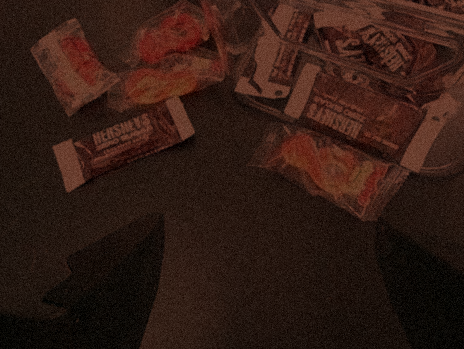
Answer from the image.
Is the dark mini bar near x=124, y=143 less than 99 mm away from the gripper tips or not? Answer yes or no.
no

